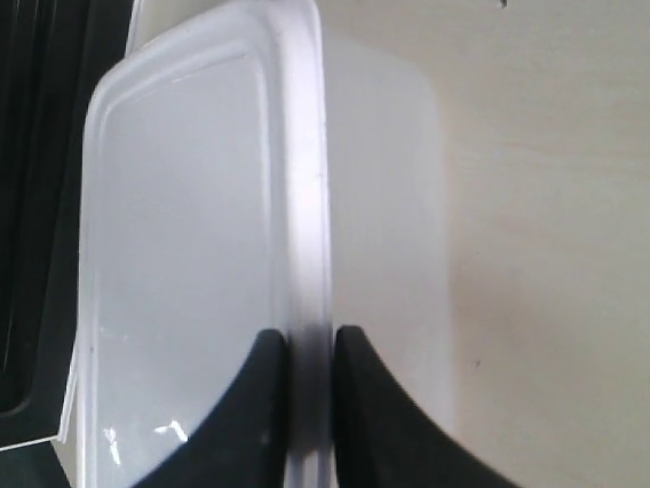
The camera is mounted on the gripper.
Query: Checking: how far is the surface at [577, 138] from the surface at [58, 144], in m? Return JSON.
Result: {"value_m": 0.273}
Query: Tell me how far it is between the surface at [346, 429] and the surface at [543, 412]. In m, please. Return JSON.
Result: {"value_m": 0.075}
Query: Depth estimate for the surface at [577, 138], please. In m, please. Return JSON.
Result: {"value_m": 0.142}
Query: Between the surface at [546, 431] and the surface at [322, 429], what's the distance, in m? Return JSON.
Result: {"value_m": 0.070}
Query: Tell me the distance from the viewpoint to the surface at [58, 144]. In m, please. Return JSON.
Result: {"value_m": 0.312}
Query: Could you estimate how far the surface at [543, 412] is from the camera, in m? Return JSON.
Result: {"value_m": 0.150}
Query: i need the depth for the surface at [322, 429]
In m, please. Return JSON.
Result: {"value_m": 0.111}
